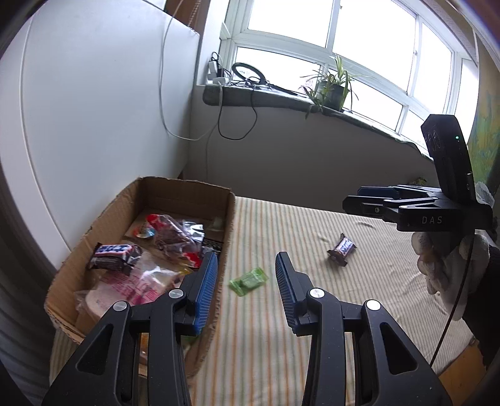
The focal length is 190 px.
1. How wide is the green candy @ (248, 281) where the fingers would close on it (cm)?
2.5 cm
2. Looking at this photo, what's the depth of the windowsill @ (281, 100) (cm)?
60.2 cm
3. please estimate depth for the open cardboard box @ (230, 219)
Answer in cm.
25.4 cm
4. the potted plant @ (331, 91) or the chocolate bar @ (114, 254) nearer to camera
the chocolate bar
